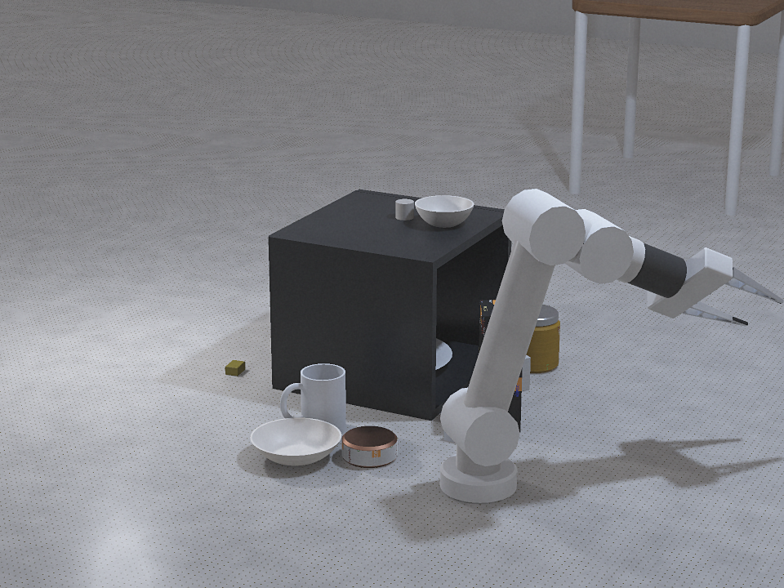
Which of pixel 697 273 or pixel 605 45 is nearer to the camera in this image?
pixel 697 273

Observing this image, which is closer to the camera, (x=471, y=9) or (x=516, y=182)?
(x=516, y=182)

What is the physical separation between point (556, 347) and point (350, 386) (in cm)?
38.2

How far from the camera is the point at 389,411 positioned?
2640 mm

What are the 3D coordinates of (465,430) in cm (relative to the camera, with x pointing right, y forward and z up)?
(10.4, 229.1, -19.3)

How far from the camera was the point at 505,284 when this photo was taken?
2281 millimetres

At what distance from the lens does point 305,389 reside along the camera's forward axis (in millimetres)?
2531

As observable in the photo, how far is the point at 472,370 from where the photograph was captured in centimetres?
277.2

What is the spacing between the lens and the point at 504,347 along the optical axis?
2.286 m

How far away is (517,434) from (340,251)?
1.519 ft

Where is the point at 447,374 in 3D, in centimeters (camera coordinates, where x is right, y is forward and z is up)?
(9.5, 275.5, -13.7)

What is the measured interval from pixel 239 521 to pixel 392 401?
0.436 meters

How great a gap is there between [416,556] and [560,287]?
1139 millimetres

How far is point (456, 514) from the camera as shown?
2300 mm

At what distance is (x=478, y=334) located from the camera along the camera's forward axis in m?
2.875

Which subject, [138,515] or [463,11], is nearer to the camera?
[138,515]

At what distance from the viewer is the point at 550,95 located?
4.866 meters
